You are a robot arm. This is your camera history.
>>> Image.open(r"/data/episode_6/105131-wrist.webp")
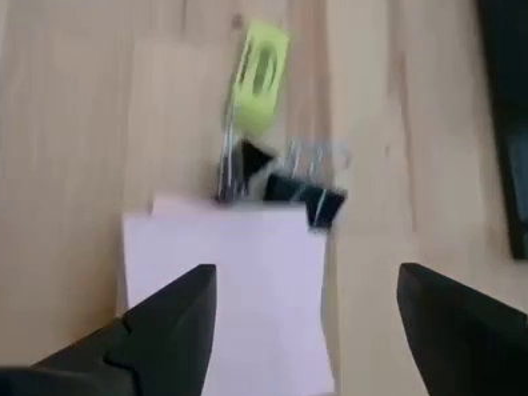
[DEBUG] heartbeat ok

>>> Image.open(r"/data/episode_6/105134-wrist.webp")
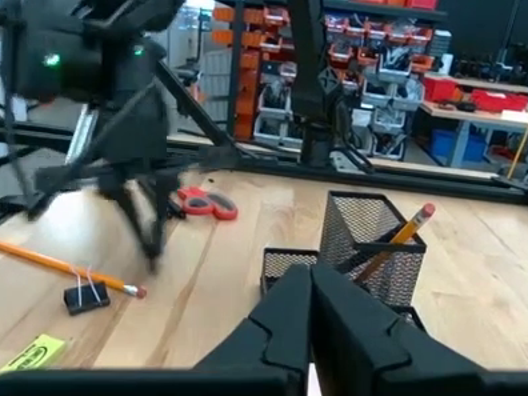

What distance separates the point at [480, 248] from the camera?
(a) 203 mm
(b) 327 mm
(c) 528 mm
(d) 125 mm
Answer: (c)
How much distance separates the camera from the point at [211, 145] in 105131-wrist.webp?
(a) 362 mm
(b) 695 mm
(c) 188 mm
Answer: (c)
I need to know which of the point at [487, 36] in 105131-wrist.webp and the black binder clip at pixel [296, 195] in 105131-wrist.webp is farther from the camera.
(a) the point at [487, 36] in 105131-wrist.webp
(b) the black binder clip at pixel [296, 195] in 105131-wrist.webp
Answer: (a)
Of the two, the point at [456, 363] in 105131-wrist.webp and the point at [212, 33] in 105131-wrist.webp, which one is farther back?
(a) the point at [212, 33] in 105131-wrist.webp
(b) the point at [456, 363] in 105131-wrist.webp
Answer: (a)
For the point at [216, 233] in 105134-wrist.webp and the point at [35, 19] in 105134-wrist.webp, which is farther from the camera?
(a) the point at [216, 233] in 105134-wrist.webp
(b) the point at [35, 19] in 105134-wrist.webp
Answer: (a)
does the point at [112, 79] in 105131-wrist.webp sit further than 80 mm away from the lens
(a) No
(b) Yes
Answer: (b)
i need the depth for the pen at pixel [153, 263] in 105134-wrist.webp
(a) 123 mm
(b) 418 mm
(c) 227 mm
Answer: (b)
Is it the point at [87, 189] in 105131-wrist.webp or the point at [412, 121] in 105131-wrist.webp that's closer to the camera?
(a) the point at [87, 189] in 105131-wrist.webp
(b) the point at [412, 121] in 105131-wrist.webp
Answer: (a)
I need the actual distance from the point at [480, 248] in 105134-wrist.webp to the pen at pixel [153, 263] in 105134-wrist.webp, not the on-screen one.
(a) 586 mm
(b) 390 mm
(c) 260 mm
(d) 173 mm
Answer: (b)
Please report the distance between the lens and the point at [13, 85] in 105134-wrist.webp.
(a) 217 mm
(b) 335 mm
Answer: (b)
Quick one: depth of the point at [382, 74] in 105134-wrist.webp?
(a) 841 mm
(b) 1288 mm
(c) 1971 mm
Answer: (c)
